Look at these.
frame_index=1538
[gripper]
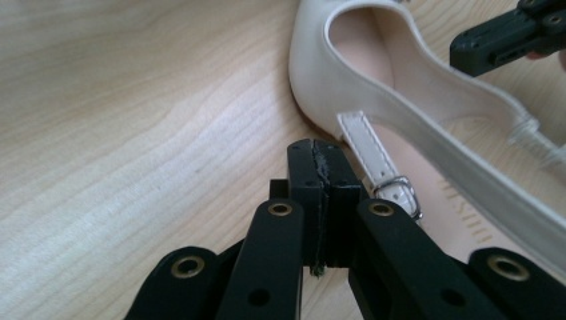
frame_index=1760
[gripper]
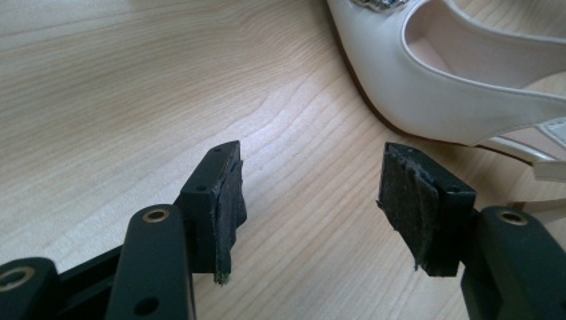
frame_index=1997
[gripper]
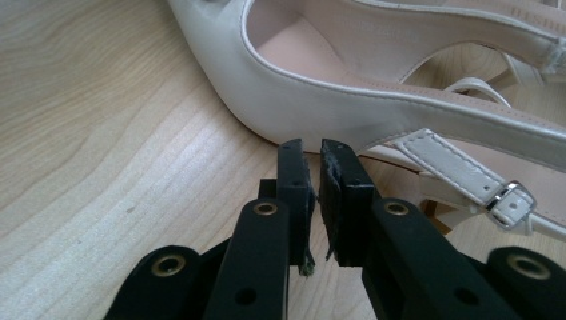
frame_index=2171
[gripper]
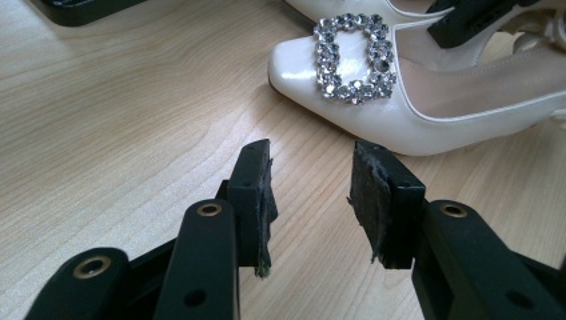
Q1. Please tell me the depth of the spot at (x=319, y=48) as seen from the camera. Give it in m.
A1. 0.163

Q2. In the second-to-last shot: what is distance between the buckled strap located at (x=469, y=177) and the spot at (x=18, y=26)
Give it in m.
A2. 0.188

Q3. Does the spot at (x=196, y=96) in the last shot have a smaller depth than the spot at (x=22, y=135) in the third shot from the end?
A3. no

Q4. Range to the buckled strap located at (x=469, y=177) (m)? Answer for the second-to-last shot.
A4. 0.080

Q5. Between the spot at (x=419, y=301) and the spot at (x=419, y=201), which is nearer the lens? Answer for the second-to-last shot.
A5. spot at (x=419, y=301)

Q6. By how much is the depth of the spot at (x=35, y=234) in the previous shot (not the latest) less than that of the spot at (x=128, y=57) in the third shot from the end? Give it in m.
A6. 0.039

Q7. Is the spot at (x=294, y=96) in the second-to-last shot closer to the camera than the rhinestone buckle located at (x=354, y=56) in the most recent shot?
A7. yes

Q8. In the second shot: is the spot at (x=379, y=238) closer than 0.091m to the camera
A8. no

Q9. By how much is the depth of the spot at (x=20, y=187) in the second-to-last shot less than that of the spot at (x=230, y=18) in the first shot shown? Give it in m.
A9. 0.075

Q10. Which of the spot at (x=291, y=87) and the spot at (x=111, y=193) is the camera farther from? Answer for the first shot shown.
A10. spot at (x=291, y=87)

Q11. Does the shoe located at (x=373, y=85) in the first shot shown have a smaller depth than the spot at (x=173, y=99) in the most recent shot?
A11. yes

